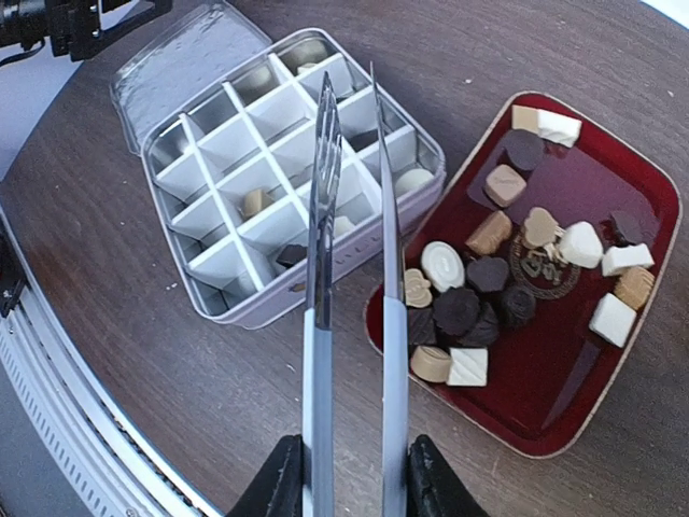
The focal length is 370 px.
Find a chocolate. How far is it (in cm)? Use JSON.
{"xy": [489, 271], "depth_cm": 22.2}
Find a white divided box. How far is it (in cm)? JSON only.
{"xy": [242, 139], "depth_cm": 26.5}
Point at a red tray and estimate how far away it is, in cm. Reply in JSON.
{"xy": [553, 371], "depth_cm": 21.2}
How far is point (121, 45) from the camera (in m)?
0.42
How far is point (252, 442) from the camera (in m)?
0.24
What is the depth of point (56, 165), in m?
0.38
